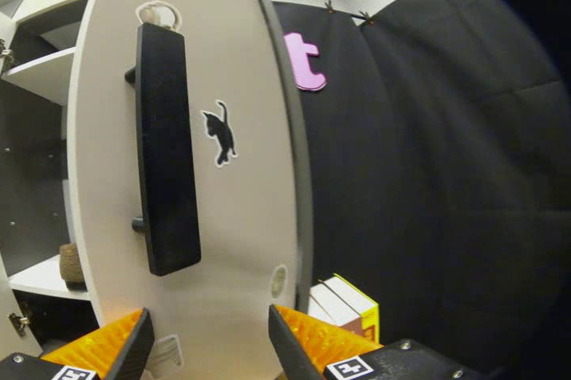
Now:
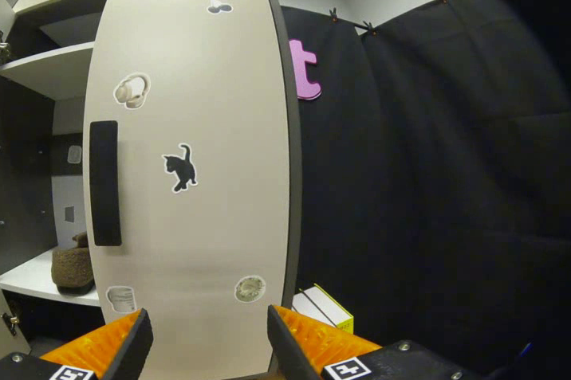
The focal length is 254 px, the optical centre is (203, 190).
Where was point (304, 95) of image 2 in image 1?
[307, 86]
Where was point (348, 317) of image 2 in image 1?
[373, 305]
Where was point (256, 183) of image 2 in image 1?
[264, 160]
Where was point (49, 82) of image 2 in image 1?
[53, 86]
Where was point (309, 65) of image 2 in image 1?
[310, 57]
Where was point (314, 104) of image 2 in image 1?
[320, 95]
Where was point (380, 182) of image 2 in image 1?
[395, 169]
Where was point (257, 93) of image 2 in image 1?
[256, 72]
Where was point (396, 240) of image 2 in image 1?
[416, 227]
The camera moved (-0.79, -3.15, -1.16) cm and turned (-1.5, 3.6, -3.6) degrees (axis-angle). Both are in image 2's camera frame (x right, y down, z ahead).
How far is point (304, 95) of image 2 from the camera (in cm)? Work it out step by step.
In image 1: (307, 86)
Lens distortion: too large to triangulate
Depth by eye: about 79.6 cm
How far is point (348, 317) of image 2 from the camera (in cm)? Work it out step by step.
In image 1: (373, 305)
Lens distortion: too large to triangulate
Depth by eye: about 32.7 cm
